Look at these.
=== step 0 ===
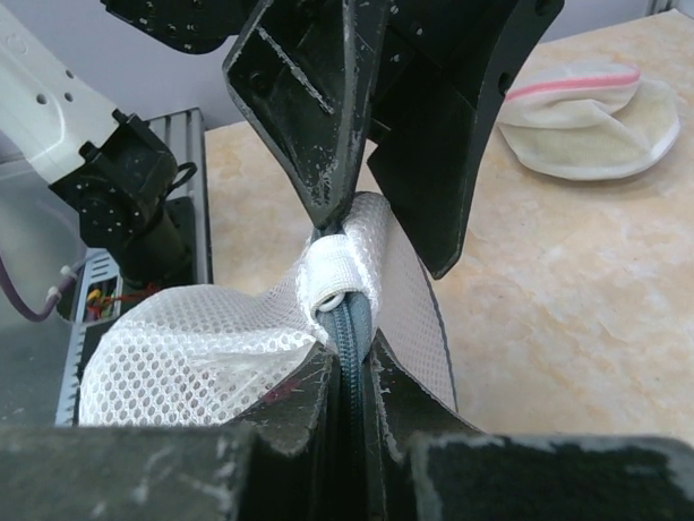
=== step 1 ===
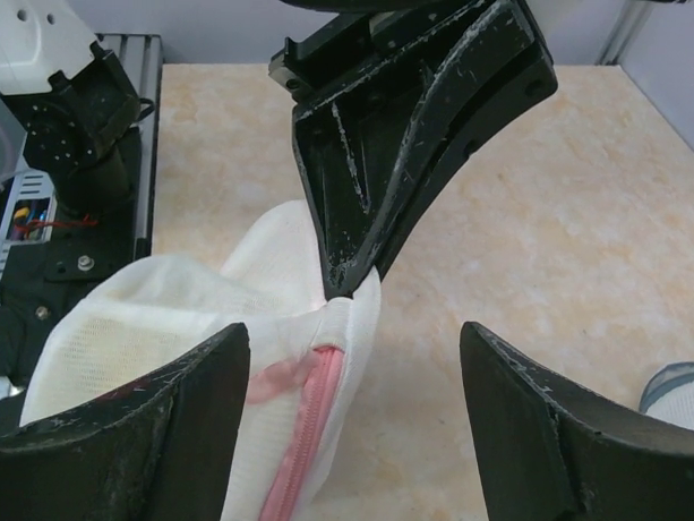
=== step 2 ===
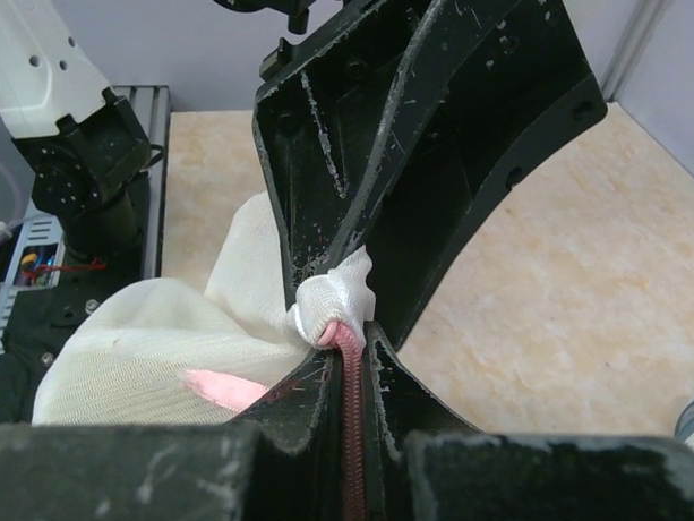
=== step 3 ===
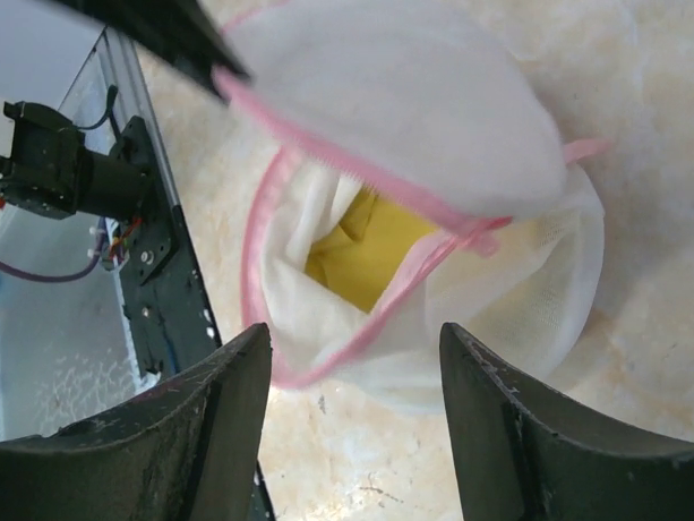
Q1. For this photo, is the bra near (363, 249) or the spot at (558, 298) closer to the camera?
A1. Closer: the spot at (558, 298)

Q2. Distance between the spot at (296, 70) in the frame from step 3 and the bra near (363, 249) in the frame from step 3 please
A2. The distance is about 5.4 in.

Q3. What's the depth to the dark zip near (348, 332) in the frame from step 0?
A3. The camera is 4.5 in from the dark zip near (348, 332) in the frame from step 0.

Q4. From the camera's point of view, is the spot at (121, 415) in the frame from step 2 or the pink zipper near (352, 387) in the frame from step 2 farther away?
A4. the spot at (121, 415) in the frame from step 2

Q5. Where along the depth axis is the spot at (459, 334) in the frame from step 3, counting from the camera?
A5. About 5.1 in from the camera.

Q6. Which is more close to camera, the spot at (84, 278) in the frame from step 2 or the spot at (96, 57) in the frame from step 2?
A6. The spot at (84, 278) in the frame from step 2 is closest.

